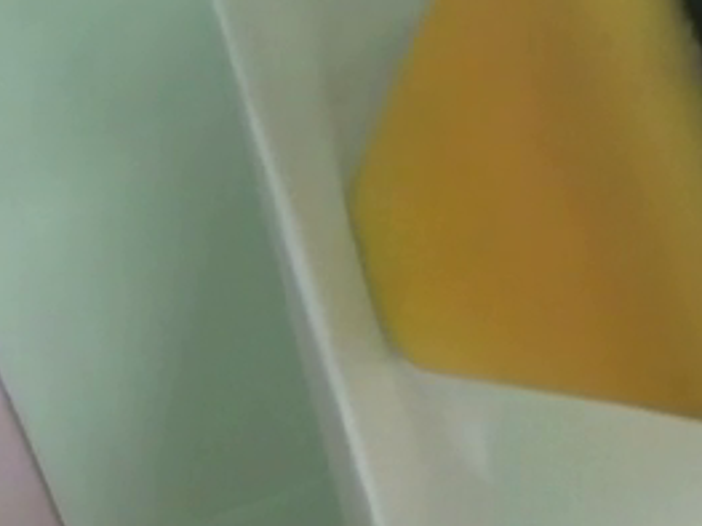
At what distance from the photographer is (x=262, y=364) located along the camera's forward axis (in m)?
0.11

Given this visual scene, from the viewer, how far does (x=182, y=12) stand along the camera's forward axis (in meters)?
0.12

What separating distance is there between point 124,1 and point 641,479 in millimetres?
76

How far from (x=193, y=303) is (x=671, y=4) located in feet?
0.23

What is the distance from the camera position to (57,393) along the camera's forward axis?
9.9 cm

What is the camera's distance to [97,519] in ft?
0.32

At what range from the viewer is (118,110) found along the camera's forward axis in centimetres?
11.1

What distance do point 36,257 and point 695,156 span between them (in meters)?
0.07

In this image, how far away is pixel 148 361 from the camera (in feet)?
0.34

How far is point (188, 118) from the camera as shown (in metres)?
0.11

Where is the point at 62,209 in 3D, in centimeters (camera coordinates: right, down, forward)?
(-2.7, -0.5, 10.6)

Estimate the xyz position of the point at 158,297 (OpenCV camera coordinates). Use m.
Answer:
(-0.018, 0.004, 0.105)

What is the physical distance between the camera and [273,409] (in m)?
0.10

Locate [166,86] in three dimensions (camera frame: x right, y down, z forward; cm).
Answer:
(-1.9, -1.8, 11.4)

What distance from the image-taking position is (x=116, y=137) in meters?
0.11

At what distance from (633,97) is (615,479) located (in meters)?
0.07
